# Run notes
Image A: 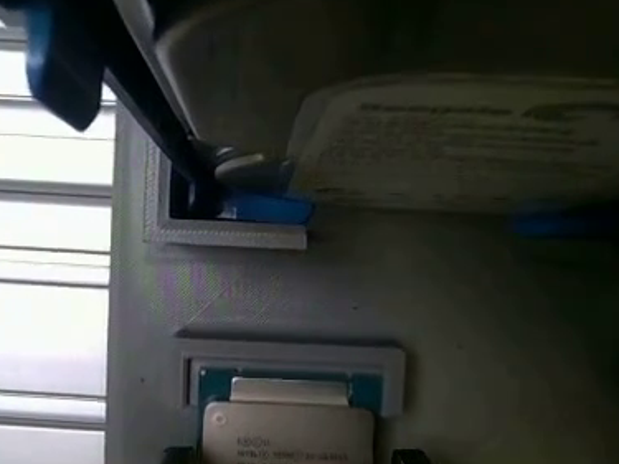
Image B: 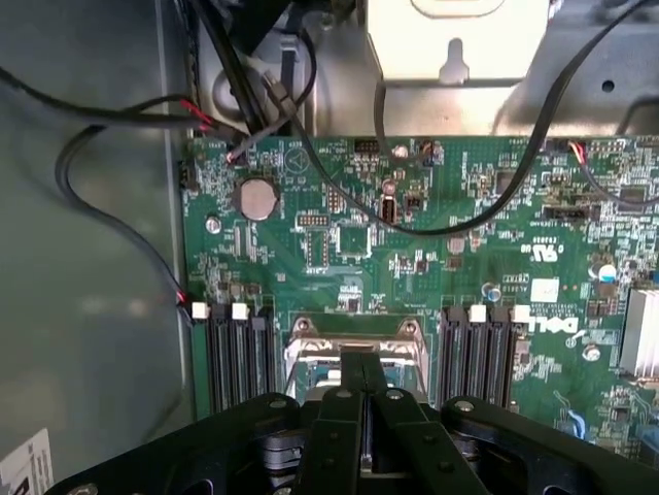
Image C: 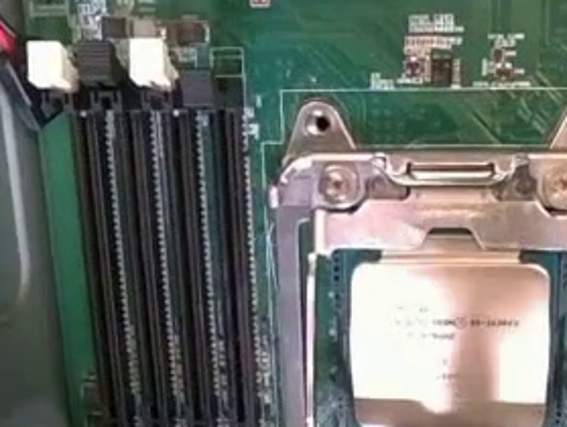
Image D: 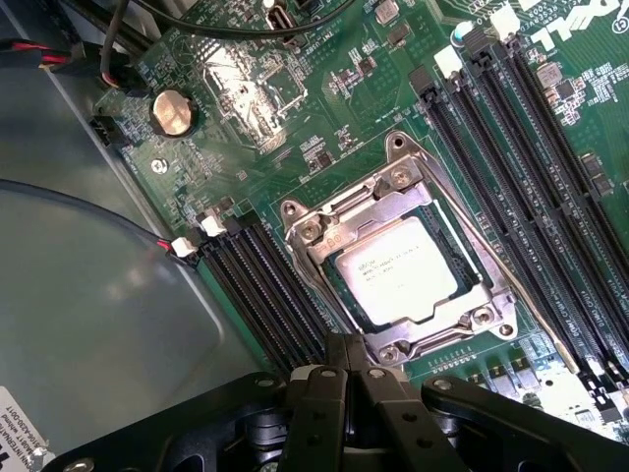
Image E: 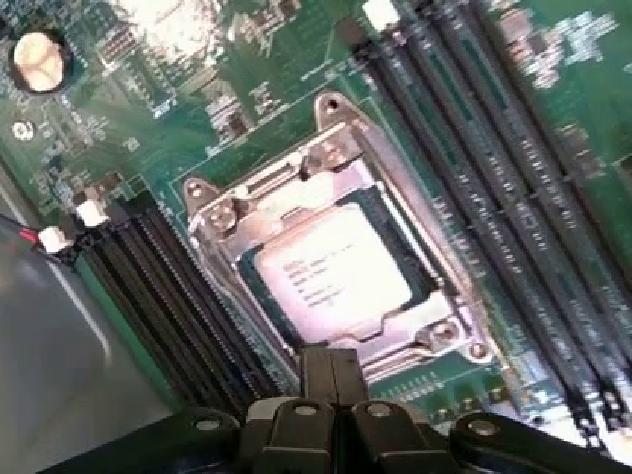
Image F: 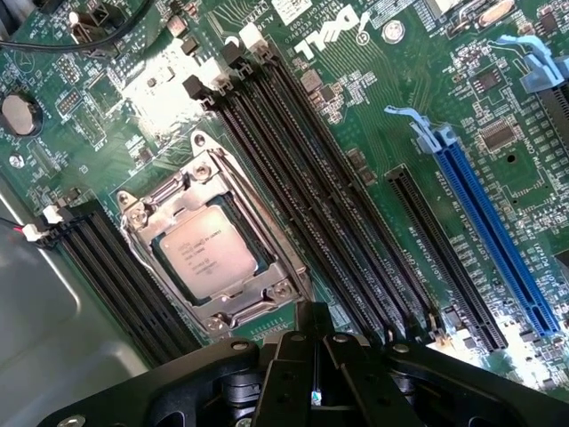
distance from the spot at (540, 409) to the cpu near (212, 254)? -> 136 mm
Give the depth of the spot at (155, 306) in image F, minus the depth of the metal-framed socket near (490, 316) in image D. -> 36 mm
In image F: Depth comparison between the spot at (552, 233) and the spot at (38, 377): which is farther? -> the spot at (38, 377)
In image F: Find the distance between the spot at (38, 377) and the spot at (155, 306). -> 62 mm
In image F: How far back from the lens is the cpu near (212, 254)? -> 174 mm
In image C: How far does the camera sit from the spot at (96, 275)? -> 188 mm
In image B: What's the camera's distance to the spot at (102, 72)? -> 152 mm
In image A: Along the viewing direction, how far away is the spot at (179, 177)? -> 130 mm
